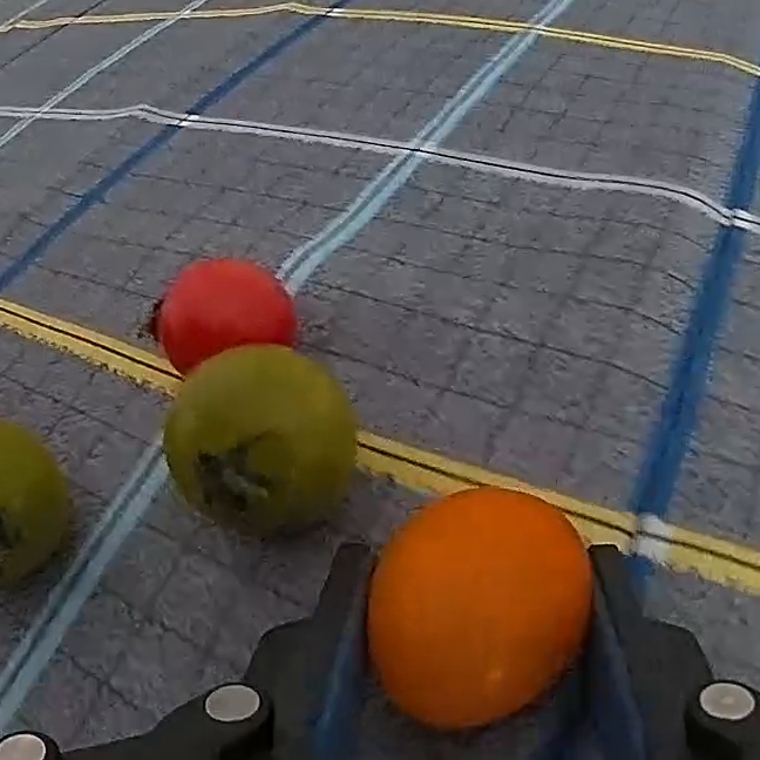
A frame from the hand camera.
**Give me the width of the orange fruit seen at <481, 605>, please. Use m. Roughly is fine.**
~0.03 metres

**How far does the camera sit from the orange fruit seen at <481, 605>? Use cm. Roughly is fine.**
~9 centimetres

